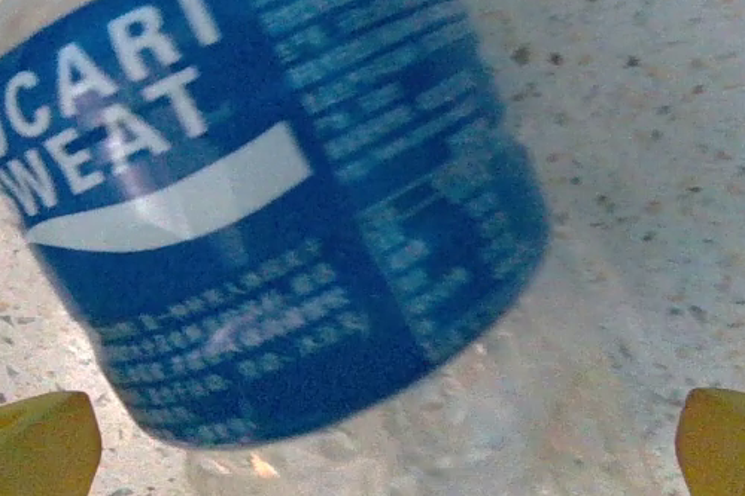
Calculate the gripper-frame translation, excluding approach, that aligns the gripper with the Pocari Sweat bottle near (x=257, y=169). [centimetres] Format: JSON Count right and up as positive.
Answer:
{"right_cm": -1.5, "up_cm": 4.7}
